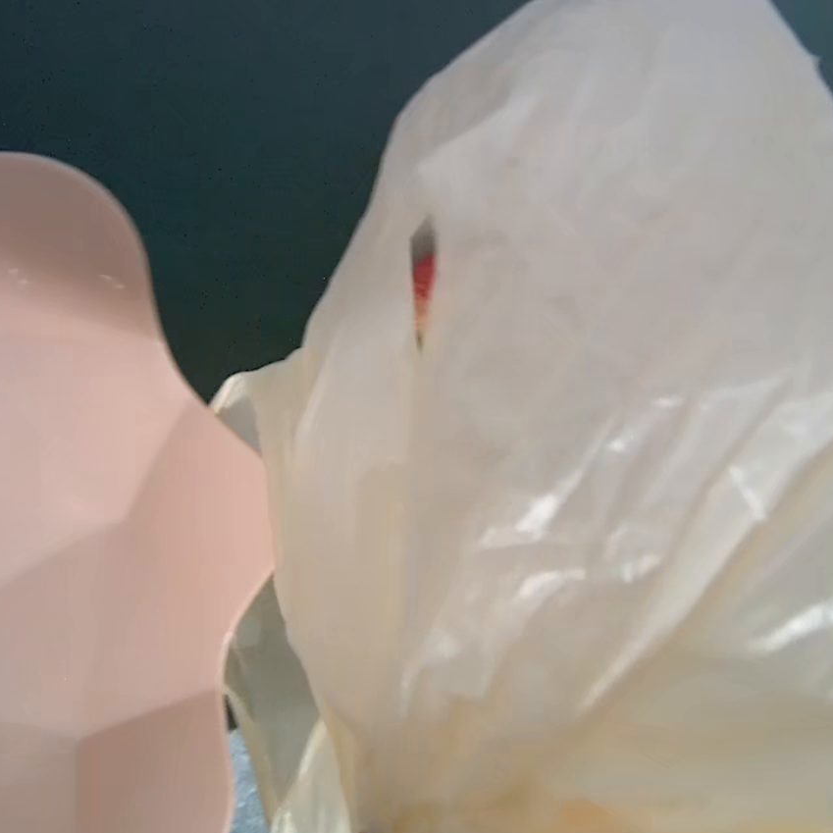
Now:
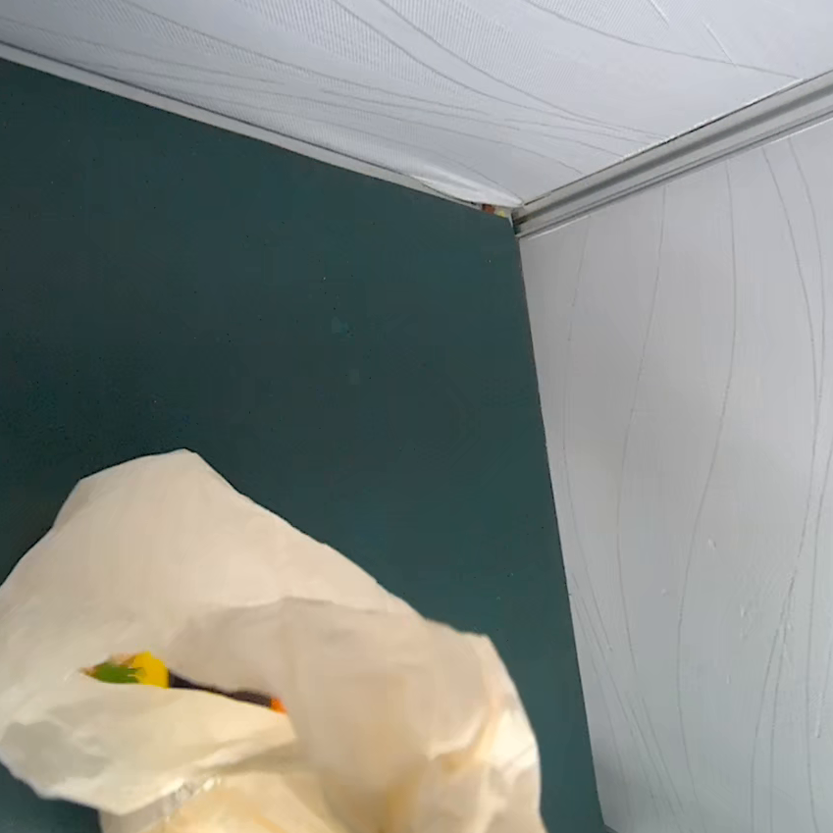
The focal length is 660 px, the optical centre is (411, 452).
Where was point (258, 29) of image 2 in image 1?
out of view
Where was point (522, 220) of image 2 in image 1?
out of view
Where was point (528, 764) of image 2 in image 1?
moved
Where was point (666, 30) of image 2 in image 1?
out of view
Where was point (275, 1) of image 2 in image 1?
out of view
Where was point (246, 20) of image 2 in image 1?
out of view
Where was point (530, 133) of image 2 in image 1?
out of view
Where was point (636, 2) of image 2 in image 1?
out of view
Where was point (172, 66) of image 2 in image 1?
out of view
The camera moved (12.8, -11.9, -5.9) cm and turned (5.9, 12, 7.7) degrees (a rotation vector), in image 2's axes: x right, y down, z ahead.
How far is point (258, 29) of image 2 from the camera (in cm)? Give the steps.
Match in image 1: out of view, so can't triangulate
Estimated depth ≈ 41.2 cm
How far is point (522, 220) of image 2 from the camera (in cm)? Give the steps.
Match in image 1: out of view, so can't triangulate
Estimated depth ≈ 80.2 cm
